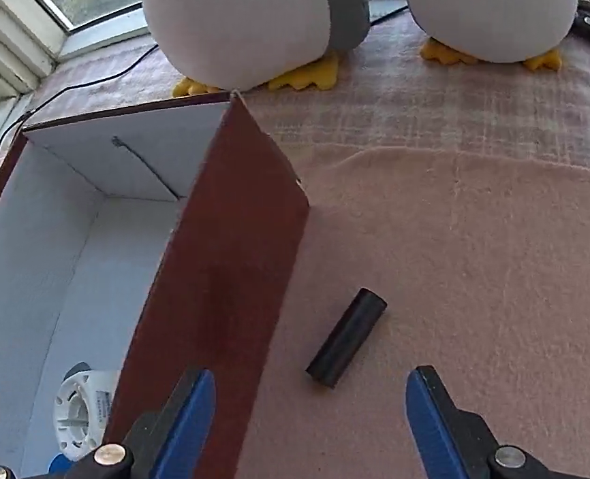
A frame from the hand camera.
what is distance of the spot at (401, 19) to the camera

about 31.4 cm

what is distance of the spot at (79, 377) to the camera

about 20.1 cm

what is distance of the spot at (558, 450) to the camera

about 15.3 cm

what is distance of the spot at (519, 346) to the camera

about 18.3 cm

what is distance of the spot at (239, 468) to the camera

about 20.3 cm

what is distance of the spot at (540, 114) to the camera

about 23.4 cm

